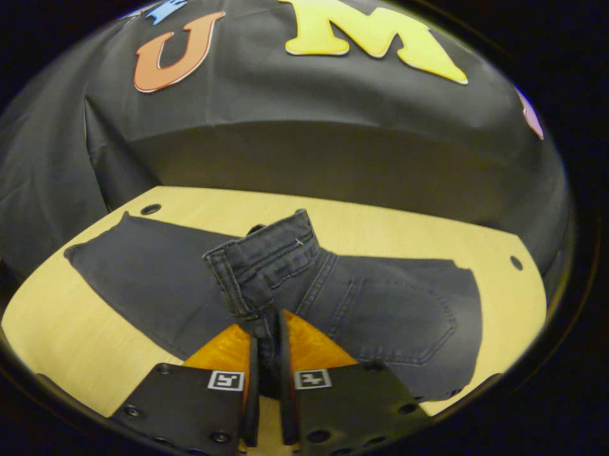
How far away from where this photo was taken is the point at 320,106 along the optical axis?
28.3 cm

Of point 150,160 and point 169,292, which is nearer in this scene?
point 169,292

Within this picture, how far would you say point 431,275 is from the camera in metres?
0.230

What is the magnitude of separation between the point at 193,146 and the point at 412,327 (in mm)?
517

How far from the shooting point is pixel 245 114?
30.5cm

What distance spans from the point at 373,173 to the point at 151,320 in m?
0.432

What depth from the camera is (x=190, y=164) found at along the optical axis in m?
0.409

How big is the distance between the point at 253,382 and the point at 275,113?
1.276ft

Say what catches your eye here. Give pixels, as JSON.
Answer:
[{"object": "jeans", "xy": [304, 291]}, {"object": "desk", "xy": [69, 329]}]

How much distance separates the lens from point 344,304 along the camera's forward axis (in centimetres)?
18.7

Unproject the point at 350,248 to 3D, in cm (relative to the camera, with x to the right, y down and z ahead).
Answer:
(6.9, 3.4, 29.1)

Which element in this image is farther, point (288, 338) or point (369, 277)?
point (369, 277)

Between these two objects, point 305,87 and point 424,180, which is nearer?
point 305,87

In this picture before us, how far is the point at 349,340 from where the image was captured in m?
0.149

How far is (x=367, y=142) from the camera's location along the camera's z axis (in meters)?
0.316

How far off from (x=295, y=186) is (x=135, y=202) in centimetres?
43.1

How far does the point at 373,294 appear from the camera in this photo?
0.657ft

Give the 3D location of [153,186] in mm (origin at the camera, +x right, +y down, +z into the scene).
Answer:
(-438, -147, 462)
